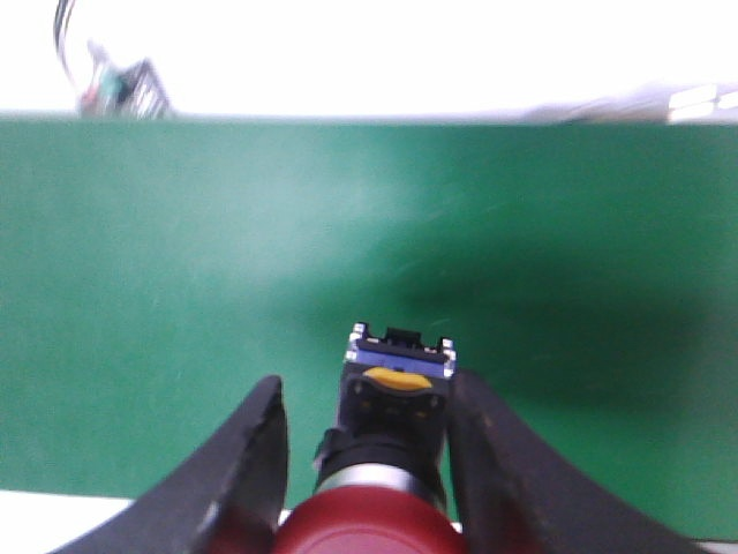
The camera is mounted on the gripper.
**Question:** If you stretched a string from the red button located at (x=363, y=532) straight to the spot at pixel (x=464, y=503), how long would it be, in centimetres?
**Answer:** Around 2.6 centimetres

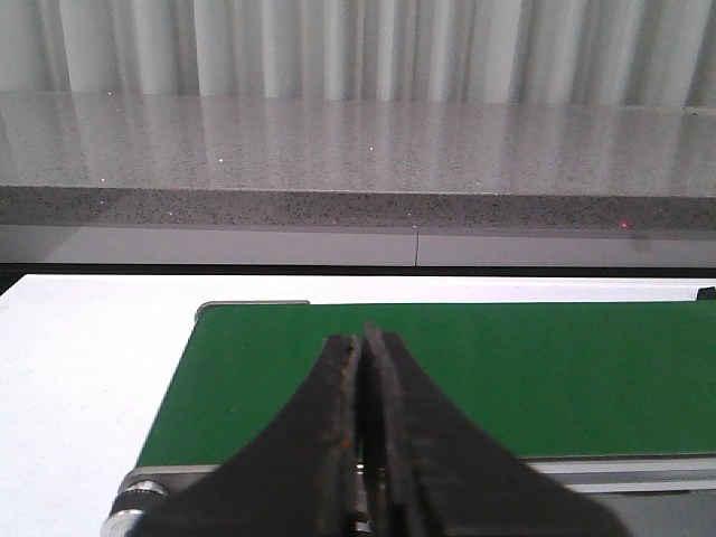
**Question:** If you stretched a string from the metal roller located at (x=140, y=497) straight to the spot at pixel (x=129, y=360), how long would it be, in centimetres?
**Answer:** Around 22.5 centimetres

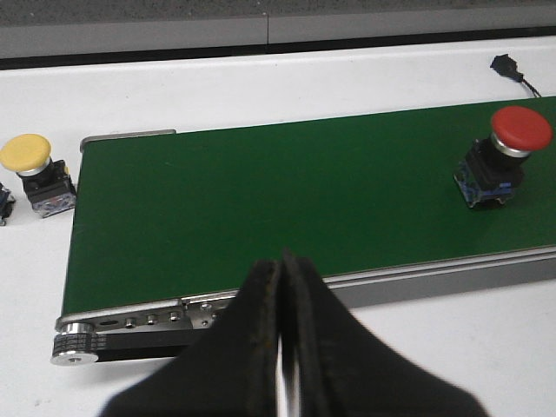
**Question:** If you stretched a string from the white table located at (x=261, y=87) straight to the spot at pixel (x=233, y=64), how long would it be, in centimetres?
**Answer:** Around 5.3 centimetres

